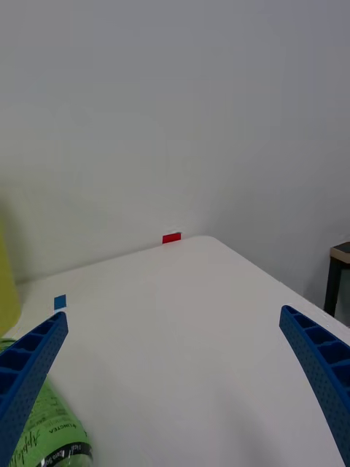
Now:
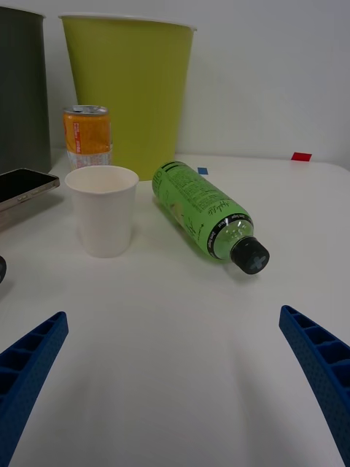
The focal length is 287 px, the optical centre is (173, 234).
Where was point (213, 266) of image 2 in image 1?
out of view
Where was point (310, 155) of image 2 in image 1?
[180, 234]
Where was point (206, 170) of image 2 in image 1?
[65, 299]
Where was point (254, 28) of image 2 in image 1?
[68, 136]
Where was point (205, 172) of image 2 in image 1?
[63, 303]
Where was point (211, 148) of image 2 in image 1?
[70, 261]
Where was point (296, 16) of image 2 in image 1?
[108, 118]
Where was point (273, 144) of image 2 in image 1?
[138, 235]
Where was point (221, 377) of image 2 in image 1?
out of view
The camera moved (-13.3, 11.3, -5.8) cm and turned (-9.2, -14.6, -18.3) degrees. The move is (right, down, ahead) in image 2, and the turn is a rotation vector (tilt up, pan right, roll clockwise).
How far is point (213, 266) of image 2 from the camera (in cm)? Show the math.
In image 1: out of view, so can't triangulate
Depth ~ 31.1 cm
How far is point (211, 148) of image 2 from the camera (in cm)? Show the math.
In image 1: (70, 261)
Lens distortion: small
With the camera's turn undone = (70, 261) rotated by (9.2, 14.6, 18.3) degrees = (150, 194)
Disparity in x = 150 - 211 = -61 px
Pixels from centre = 150 - 173 = -23 px
Depth = (focal length * move right - pixels from centre * move ahead) / disparity = (287 * (-13.3) - (-23) * (-5.8)) / (-61) = (-3817.1 - 133.4) / (-61) = -3950.5 / (-61) = 64.8 cm
